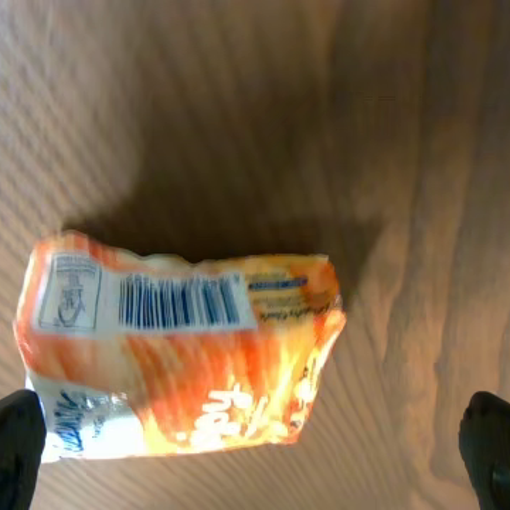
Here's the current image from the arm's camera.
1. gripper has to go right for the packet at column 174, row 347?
No
